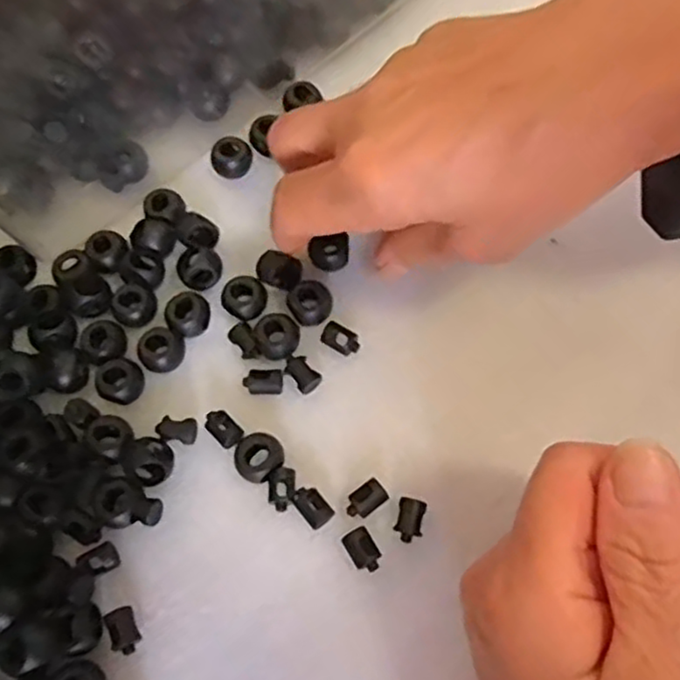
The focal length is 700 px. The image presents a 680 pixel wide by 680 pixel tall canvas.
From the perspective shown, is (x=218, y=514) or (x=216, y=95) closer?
(x=218, y=514)

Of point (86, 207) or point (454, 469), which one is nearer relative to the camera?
point (454, 469)

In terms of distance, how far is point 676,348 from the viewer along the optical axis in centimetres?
26.7

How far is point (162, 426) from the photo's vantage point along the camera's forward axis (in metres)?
0.259

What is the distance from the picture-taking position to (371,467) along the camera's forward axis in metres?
0.250

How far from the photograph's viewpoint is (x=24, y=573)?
0.763 feet

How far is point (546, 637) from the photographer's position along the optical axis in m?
0.164

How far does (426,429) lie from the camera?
0.255 metres

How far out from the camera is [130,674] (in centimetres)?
23.1

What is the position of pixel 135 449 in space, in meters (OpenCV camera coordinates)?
(-0.074, 0.040, 0.254)

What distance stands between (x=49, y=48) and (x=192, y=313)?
143mm

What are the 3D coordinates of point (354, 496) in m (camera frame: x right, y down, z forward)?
(0.005, 0.054, 0.242)

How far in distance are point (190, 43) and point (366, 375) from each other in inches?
6.53

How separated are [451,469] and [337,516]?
0.143 ft

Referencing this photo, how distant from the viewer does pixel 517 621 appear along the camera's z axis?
16.7 cm

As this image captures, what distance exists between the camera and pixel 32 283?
0.951 feet

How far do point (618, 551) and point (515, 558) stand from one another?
0.079ft

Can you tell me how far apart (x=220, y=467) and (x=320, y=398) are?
4.4cm

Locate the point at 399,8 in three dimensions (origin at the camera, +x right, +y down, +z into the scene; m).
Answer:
(0.028, -0.154, 0.326)

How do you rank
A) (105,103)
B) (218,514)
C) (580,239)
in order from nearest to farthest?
(218,514), (580,239), (105,103)

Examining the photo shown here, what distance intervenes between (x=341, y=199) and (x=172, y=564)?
0.137m

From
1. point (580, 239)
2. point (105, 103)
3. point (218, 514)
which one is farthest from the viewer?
point (105, 103)

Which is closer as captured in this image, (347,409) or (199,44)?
(347,409)
